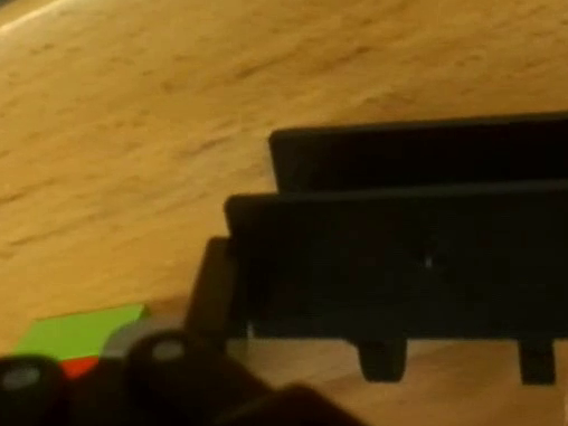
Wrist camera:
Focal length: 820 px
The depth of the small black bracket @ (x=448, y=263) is 6.2in.
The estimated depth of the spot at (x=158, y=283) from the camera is 8.1in.
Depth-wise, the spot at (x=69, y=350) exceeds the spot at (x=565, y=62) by 1.4in.
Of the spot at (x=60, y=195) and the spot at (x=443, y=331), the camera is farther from the spot at (x=60, y=195).
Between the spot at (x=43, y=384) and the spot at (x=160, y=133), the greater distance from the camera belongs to the spot at (x=160, y=133).
